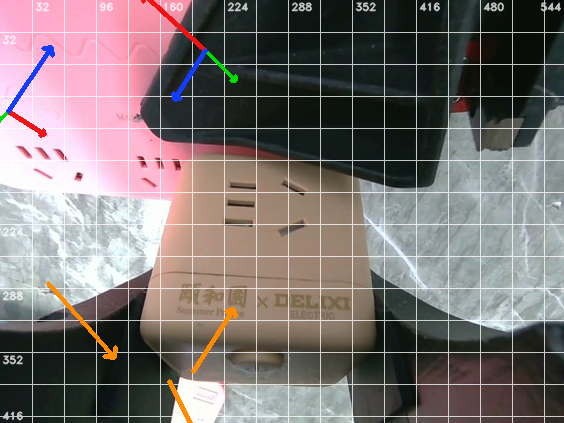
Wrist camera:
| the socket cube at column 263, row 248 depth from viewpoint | 91 mm |
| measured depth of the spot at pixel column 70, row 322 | 68 mm |
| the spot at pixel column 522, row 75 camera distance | 62 mm |
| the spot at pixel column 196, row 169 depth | 104 mm |
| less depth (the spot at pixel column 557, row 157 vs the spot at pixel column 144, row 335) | the spot at pixel column 144, row 335 |
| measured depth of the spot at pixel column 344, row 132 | 85 mm |
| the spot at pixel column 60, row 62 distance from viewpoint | 89 mm |
